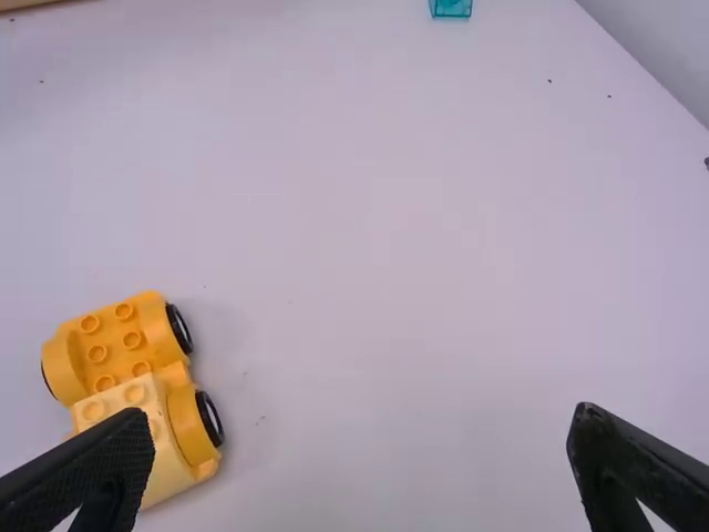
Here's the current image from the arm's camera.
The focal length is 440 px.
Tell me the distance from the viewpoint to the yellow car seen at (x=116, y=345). 20.2 cm
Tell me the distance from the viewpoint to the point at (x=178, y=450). 17.6 cm
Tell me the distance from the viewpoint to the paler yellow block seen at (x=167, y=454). 17.0 cm
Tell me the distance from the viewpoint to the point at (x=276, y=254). 25.4 cm
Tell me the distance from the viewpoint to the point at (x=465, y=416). 22.1 cm
